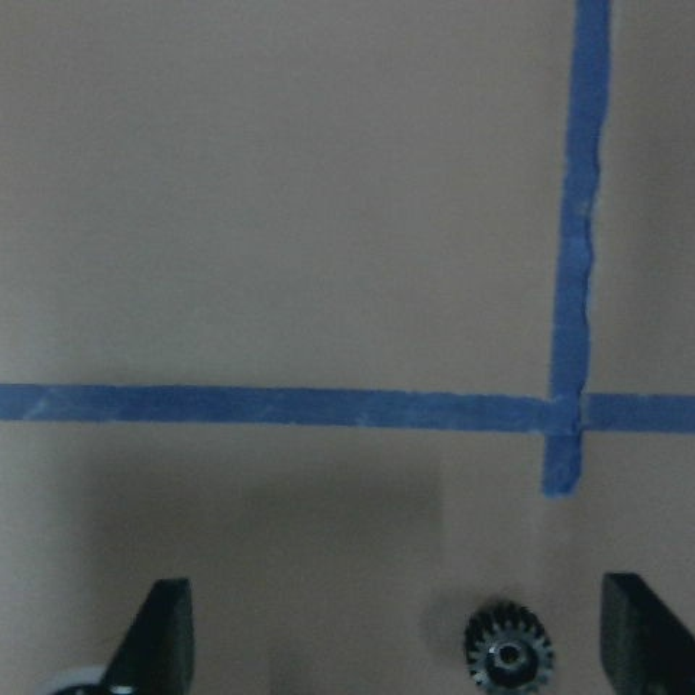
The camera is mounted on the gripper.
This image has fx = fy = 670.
- how do i move the hand so it points straight at the small dark toothed bearing gear, left/right and up/down
(in meters)
- Pointing the fingers straight at the small dark toothed bearing gear calls for a shift of 0.031m right and 0.021m down.
- fingertips to the small dark toothed bearing gear, forward component along the gripper's axis only, in meters?
- The approach-axis offset between the TCP and the small dark toothed bearing gear is 0.012m.
